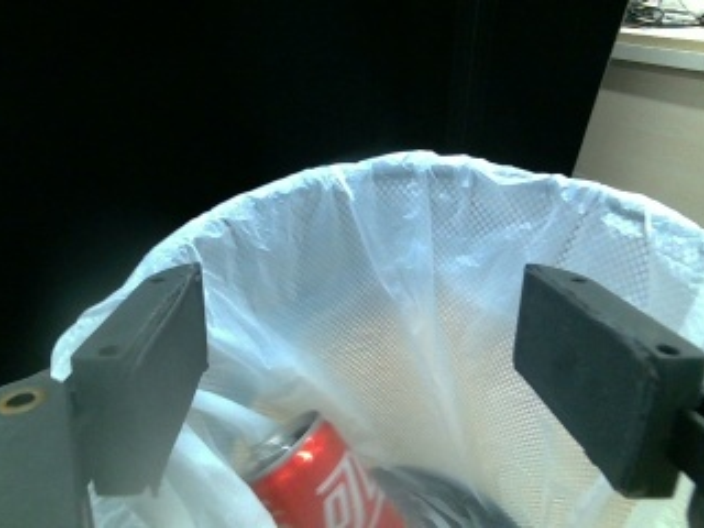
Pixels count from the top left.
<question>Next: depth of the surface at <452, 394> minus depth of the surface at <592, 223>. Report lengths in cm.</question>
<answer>The front-to-back separation from the surface at <592, 223> back to the surface at <452, 394> is 7.7 cm.</answer>
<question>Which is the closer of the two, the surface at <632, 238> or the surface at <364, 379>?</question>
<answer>In this photo, of the surface at <632, 238> and the surface at <364, 379>, the one closer to the camera is the surface at <632, 238>.</answer>
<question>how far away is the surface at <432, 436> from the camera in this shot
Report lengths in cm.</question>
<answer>The surface at <432, 436> sits 32.4 cm from the camera.</answer>
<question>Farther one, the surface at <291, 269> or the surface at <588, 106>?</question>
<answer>Of the surface at <291, 269> and the surface at <588, 106>, the more distant from the viewpoint is the surface at <588, 106>.</answer>
